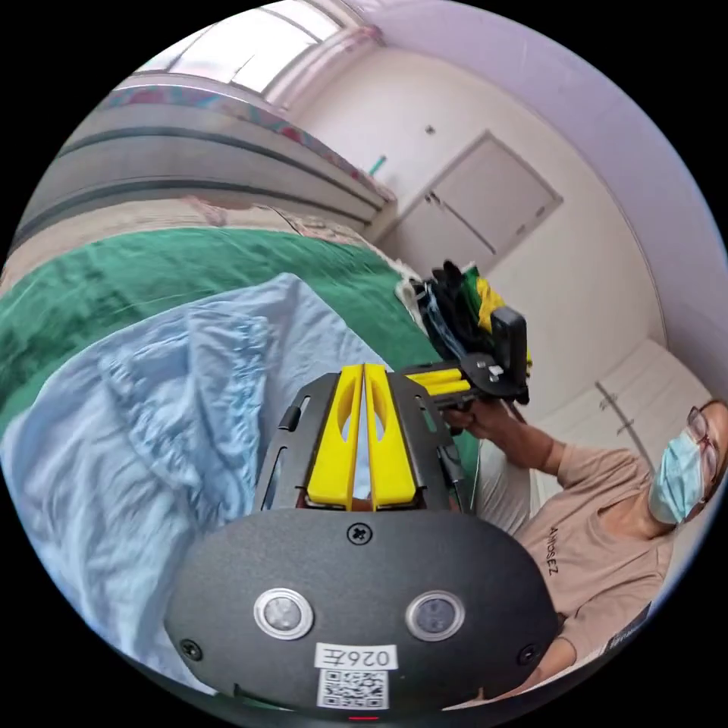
> Estimate the camera's range to the surface at (550, 313). I need it in m.
2.69m
> Quick one: depth of the surface at (423, 193)? I need it in m.
2.58m
> Please report the distance between the lens and the surface at (259, 420). I need it in m.
0.32m
> Could you figure out which of the surface at (230, 516) and the surface at (535, 343) is farther away?
the surface at (535, 343)
> Find the distance between the surface at (393, 253) and the camera. I need it in m.
3.22m
